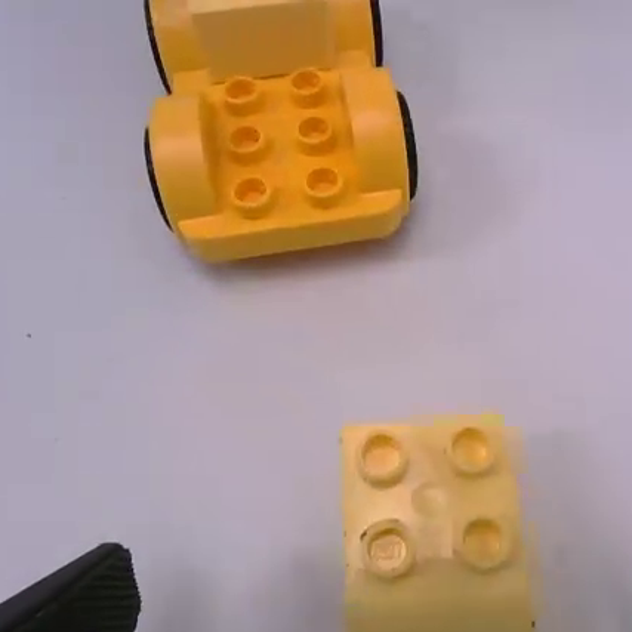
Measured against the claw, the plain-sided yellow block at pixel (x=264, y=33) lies left.
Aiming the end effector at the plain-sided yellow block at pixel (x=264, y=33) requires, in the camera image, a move up.
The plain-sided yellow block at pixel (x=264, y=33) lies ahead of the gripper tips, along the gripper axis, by 8.6 centimetres.
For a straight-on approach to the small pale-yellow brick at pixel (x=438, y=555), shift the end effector 0.8 centimetres right and 0.2 centimetres up.
